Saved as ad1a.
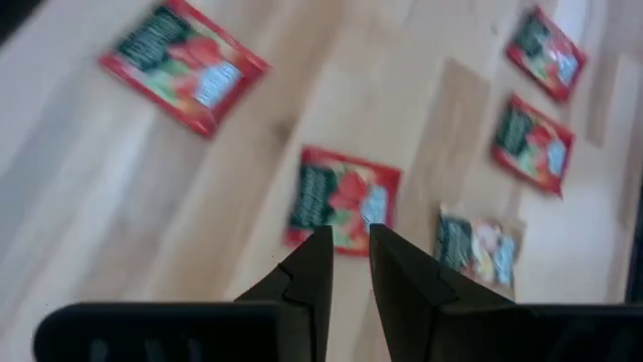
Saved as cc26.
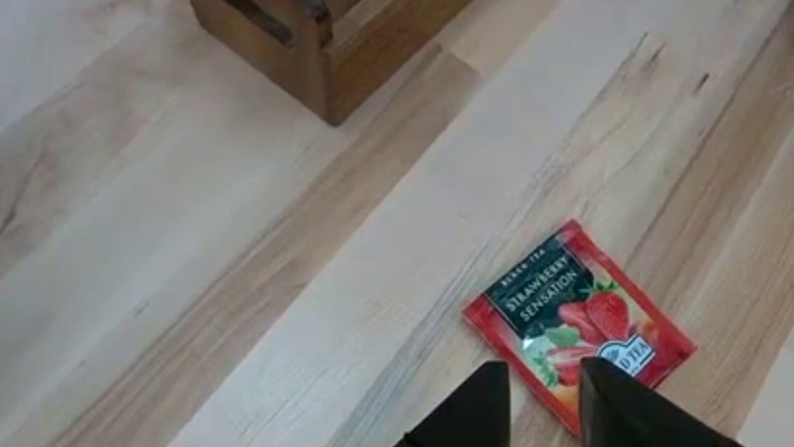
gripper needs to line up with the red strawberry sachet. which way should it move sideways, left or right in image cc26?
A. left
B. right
B
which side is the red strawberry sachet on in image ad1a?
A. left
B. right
A
